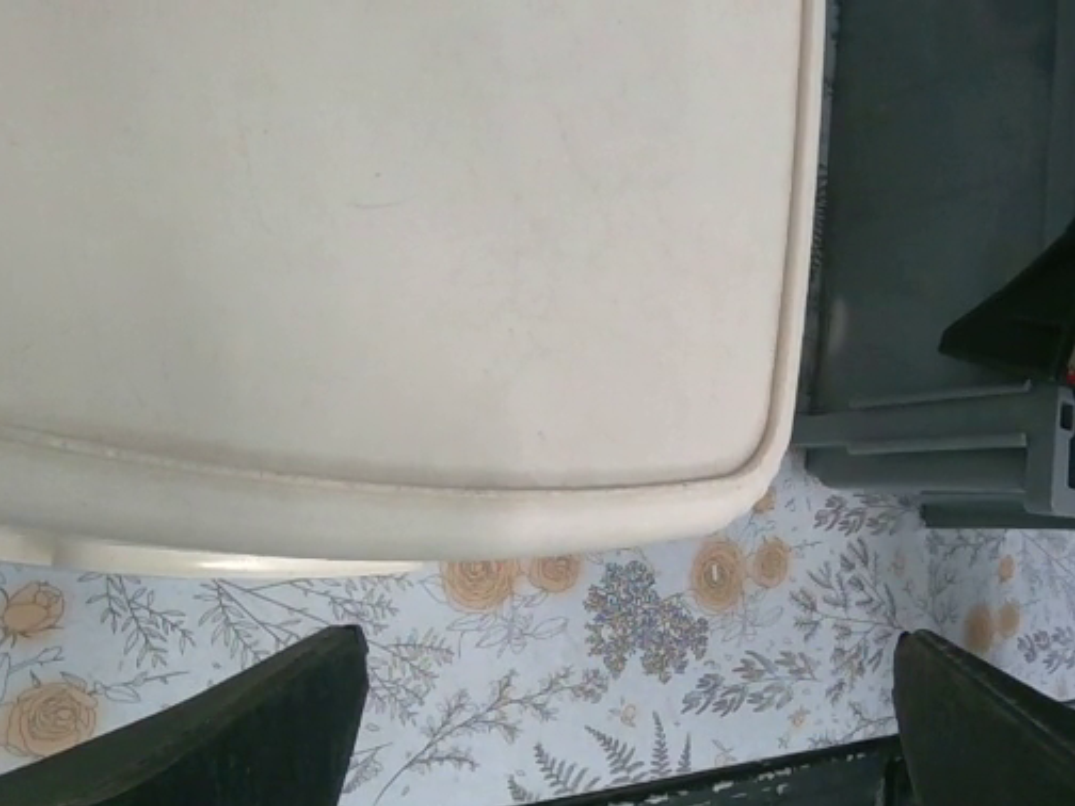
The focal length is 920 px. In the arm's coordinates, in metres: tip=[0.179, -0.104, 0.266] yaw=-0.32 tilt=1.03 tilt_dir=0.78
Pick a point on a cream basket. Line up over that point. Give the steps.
Cream basket: pixel (291, 235)
Spot straight below the gripper: (450, 606)
Offset right in the picture ~ -0.035 m
Offset up in the picture ~ 0.076 m
Picture right, in the arm's axes = (cos(yaw), sin(yaw)) = (cos(-0.32), sin(-0.32)) = (0.949, -0.315)
Picture up, in the arm's axes = (-sin(yaw), cos(yaw)) = (0.315, 0.949)
Move = offset right * picture right + offset up * picture up = -0.035 * (0.949, -0.315) + 0.076 * (0.315, 0.949) = (-0.009, 0.083) m
New position = tip + move = (0.179, -0.104) + (-0.009, 0.083) = (0.170, -0.021) m
Distance to move = sqrt((-0.009)**2 + 0.083**2) = 0.083 m
Lined up before moving (within 0.02 m)? 0.083 >= 0.02, so no
